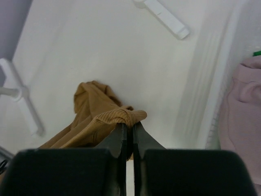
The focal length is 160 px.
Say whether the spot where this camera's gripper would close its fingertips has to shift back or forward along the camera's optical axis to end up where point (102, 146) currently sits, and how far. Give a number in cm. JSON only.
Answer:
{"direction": "back", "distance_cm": 6.8}

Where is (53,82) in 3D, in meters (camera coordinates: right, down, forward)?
(-0.266, -0.059, 0.538)

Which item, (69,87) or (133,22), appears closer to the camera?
(133,22)

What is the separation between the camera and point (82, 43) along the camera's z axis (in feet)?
1.70

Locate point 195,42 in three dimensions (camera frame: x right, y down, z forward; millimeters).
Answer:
(157, -141, 389)

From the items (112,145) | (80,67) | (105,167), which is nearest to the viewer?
(105,167)

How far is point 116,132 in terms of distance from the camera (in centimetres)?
10.4

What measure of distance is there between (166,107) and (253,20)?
9.61 inches

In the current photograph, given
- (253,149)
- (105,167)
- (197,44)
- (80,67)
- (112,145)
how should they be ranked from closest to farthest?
(105,167)
(112,145)
(253,149)
(197,44)
(80,67)

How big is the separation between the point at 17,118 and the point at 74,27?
387mm

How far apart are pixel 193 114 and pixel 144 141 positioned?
0.31 meters

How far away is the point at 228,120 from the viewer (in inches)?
10.20

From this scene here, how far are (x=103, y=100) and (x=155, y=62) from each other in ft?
0.54

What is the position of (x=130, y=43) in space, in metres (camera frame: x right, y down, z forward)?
(-0.005, -0.159, 0.454)

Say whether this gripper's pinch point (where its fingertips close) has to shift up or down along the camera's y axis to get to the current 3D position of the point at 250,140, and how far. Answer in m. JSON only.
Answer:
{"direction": "down", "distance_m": 0.039}

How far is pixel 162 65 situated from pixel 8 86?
595 millimetres

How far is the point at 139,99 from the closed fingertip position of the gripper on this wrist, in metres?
0.27

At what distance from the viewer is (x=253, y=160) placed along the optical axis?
22.8 cm

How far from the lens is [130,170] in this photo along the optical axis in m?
0.11

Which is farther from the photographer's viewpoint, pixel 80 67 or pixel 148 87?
pixel 80 67

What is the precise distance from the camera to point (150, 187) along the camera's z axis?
3.3 centimetres

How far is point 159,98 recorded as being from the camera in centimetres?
39.9

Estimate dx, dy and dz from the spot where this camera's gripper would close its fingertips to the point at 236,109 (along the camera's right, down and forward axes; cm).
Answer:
(16.5, -0.5, 9.9)

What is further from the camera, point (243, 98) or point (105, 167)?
point (243, 98)

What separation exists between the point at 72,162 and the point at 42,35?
70.5 centimetres

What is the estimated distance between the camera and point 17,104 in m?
0.59

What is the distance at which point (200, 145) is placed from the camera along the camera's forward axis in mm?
258
